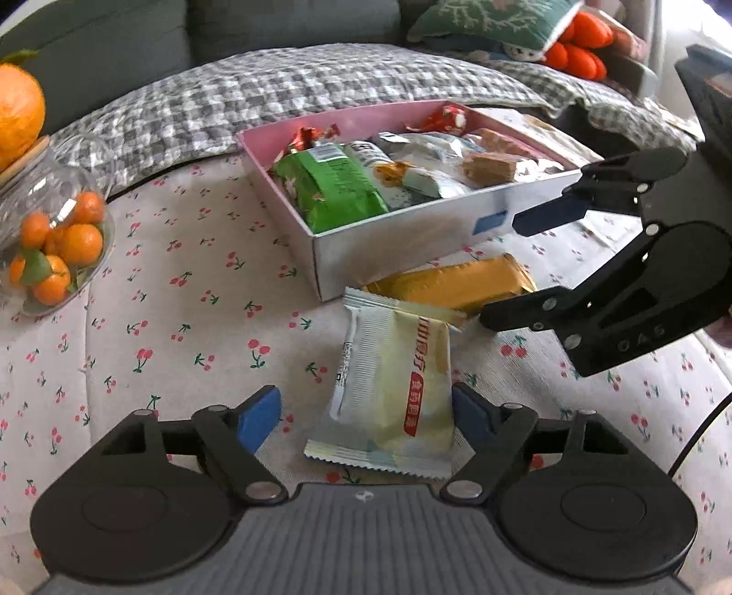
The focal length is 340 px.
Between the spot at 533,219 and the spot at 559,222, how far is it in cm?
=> 1.8 cm.
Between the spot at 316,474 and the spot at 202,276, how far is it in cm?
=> 15.4 cm.
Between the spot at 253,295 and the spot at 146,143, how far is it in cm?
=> 24.4 cm.
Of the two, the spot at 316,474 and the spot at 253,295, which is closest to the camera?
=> The spot at 316,474.
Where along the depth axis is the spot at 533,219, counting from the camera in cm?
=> 20.1 cm.
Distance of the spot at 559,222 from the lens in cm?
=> 19.0 cm.
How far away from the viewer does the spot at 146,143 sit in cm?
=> 27.6 cm.
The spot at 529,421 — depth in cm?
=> 8.6 cm.
